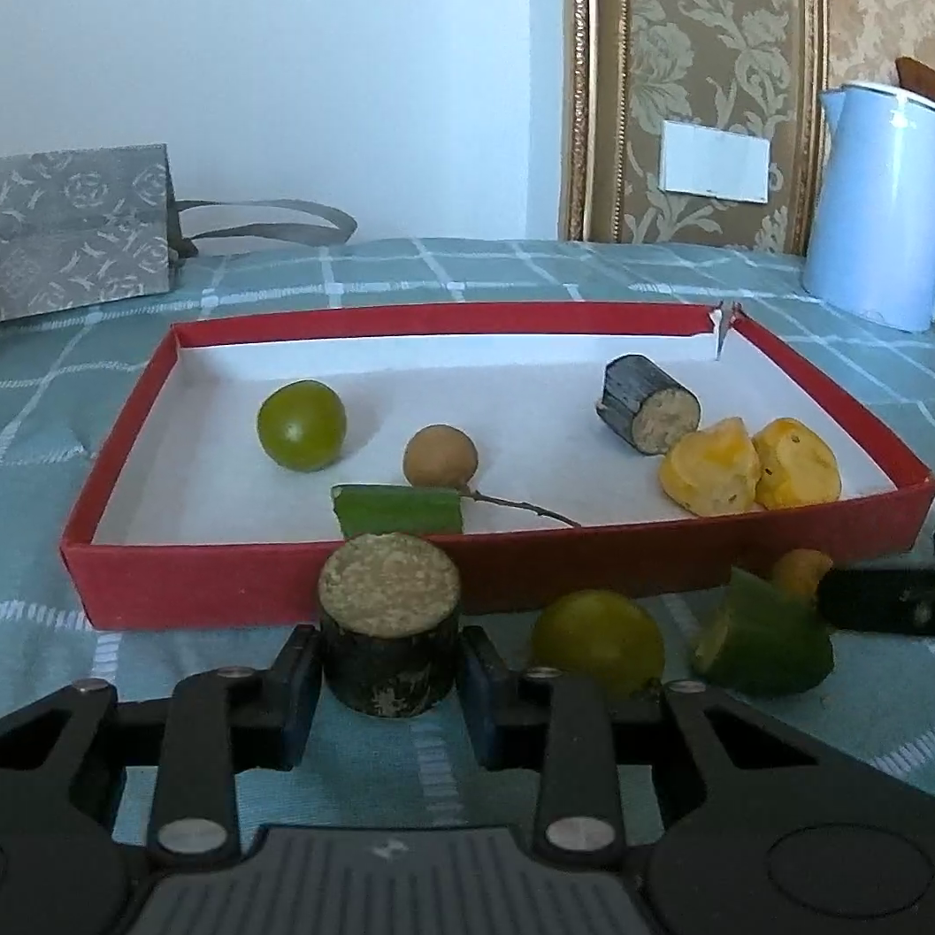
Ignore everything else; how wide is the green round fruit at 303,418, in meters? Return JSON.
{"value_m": 0.034}

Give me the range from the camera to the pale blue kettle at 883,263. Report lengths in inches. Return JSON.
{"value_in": 18.5}

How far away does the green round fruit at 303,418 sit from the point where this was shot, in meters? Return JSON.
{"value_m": 0.247}

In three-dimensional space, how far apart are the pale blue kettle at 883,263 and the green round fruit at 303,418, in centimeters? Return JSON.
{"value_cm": 57.3}

